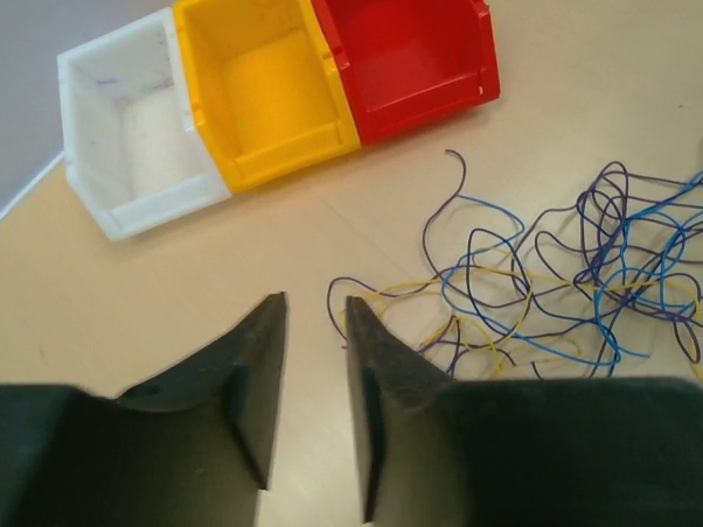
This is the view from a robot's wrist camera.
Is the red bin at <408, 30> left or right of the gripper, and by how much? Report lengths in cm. right: 8.0 cm
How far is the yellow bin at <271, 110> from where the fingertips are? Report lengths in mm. 337 mm
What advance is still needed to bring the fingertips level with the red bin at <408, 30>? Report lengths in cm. 36.1 cm
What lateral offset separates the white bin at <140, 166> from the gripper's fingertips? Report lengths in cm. left: 18.8 cm
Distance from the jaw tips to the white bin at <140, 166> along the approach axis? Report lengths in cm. 28.0 cm
